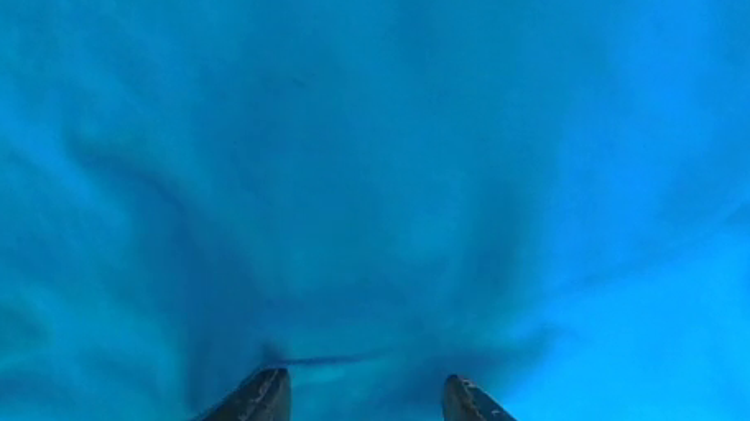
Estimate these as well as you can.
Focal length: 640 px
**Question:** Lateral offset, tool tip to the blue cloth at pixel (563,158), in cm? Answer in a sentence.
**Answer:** Taken left-right from the claw, the blue cloth at pixel (563,158) is located 4.1 cm to the right.

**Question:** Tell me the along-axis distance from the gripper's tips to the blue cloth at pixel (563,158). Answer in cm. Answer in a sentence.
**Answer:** Along the gripper's pointing direction, the blue cloth at pixel (563,158) lies ahead of the fingertips by 2.6 cm.

